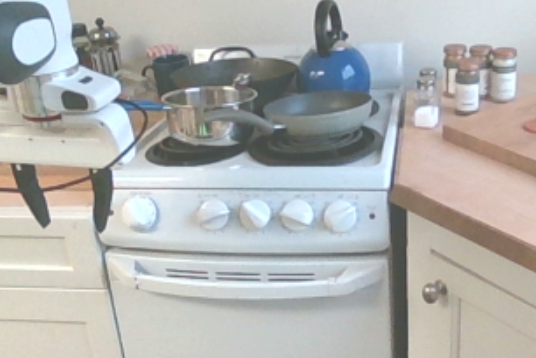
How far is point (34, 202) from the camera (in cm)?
90.5
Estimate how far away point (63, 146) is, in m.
0.84
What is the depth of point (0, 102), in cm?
85.4
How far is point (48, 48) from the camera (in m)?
0.75
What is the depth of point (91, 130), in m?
0.83
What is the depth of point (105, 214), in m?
0.90
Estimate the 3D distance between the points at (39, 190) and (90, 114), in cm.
16.8
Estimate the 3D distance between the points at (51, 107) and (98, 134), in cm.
6.1
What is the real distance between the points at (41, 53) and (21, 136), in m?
0.16
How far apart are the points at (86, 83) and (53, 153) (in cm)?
10.6
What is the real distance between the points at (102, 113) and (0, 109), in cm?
14.0
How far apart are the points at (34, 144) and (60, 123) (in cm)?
5.1
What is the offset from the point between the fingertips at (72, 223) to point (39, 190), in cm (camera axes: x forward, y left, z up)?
-1.1, 4.0, 4.5
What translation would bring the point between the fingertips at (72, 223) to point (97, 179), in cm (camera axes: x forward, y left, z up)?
-5.5, -4.9, 6.0
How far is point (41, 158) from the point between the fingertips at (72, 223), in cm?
10.5
